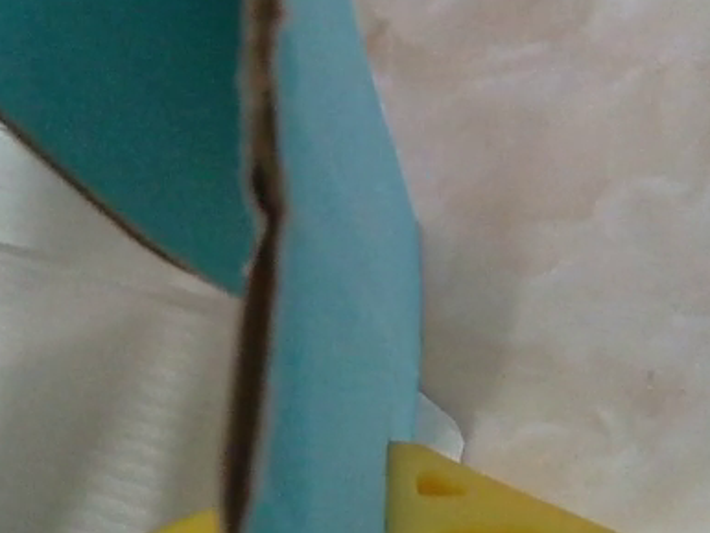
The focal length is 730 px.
Of pixel x=615, y=345 and pixel x=419, y=461, the camera is farther from pixel x=615, y=345.
The vector from pixel x=524, y=417 to pixel x=24, y=532 has a length of 0.110 metres.
Relative to the camera, pixel x=524, y=417 sits at a depth of 0.145 metres.
Along the camera's viewing axis, pixel x=2, y=526 is 0.162 metres out.
The distance of pixel x=2, y=526 from pixel x=419, y=461 is about 0.118 metres.
